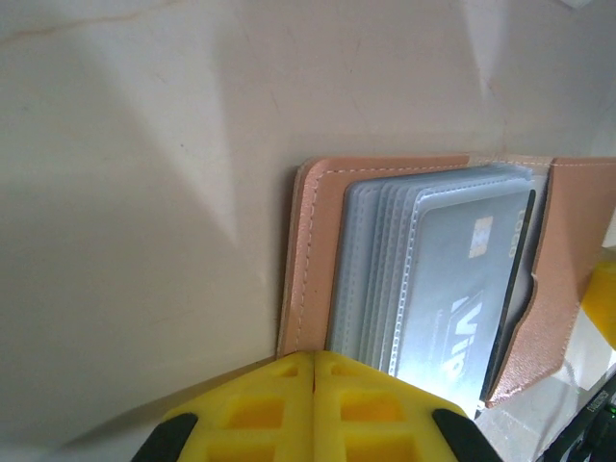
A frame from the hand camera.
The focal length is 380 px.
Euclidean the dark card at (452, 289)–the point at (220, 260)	6.0 cm
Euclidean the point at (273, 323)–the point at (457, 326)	5.3 cm
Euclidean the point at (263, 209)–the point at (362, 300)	3.1 cm
